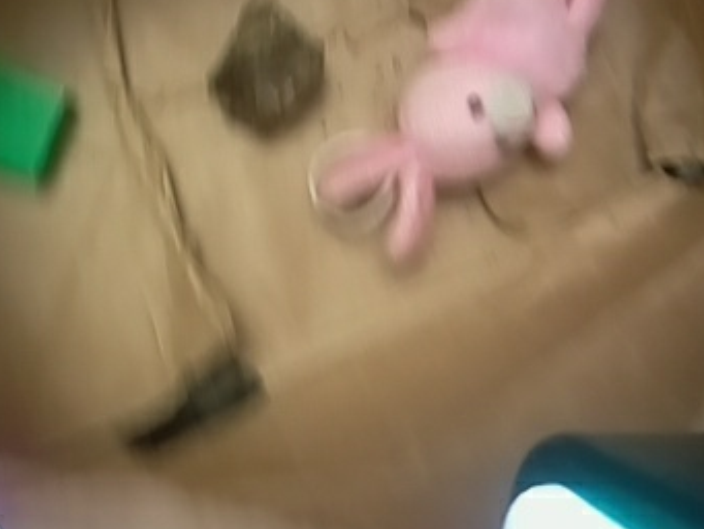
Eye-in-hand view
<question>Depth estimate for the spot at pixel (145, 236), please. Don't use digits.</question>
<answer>twenty-three centimetres</answer>
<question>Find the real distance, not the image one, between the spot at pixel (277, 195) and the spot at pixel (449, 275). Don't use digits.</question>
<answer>seven centimetres</answer>
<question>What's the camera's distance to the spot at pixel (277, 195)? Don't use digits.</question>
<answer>twenty-four centimetres</answer>
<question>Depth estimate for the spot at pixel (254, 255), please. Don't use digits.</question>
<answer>twenty-four centimetres</answer>
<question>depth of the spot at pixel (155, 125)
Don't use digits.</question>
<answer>twenty-three centimetres</answer>
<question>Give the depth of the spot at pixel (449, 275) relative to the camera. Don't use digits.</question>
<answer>twenty-five centimetres</answer>
